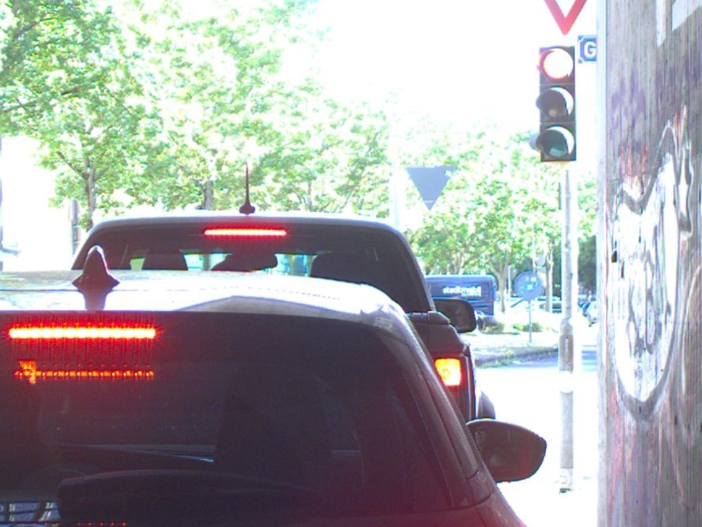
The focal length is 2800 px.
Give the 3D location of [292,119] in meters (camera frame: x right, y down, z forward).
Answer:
(-1.64, -4.03, 79.08)

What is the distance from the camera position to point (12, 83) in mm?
57883

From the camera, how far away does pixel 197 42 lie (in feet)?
221

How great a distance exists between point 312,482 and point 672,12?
9.48m

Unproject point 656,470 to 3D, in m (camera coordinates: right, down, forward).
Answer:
(1.57, 1.05, 14.37)

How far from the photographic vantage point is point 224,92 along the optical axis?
66.6 m

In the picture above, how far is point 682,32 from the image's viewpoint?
44.5 ft

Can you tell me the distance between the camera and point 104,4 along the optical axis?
56330 mm

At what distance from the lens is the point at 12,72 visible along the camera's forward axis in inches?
2305

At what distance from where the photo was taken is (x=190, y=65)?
61.3 metres

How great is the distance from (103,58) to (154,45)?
3.77m

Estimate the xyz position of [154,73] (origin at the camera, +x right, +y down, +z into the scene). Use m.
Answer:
(-4.17, -3.99, 59.34)

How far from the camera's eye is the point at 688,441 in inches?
521

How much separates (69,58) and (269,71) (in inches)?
673

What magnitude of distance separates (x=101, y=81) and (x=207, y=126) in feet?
20.1

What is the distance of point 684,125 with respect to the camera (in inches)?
532
